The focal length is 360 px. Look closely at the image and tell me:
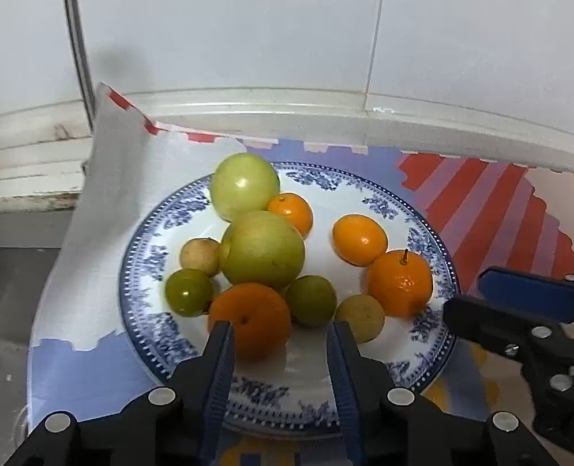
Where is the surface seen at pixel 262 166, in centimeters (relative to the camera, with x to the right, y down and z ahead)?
(-1.6, -4.5, 23.8)

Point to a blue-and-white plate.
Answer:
[423,246]

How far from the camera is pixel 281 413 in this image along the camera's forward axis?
0.15 meters

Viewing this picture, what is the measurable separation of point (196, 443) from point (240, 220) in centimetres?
14.2

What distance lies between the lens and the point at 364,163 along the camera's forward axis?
32.1cm

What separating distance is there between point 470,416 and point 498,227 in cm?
18.4

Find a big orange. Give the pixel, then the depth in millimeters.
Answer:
(250, 318), 164 millimeters

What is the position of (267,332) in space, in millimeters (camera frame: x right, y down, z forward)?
(-9, 48, 164)

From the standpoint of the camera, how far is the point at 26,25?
22.5cm

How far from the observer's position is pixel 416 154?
33.5cm

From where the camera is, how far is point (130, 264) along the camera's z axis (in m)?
0.21

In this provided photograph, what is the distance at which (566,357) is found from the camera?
0.251 ft

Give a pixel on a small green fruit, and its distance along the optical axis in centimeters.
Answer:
(311, 299), 18.8 centimeters

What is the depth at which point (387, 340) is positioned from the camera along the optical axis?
0.626 ft

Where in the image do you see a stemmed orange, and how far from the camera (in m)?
[400,282], 0.189 m

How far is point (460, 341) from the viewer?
19.6 centimetres

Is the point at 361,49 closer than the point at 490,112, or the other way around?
the point at 361,49

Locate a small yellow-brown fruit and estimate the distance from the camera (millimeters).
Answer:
(359,318), 186 millimeters

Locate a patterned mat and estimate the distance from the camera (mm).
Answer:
(505, 194), 319 mm

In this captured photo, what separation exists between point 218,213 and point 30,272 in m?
0.19

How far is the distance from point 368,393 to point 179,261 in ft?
0.56

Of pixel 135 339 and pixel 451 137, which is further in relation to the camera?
pixel 451 137

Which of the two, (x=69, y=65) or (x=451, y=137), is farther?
(x=451, y=137)
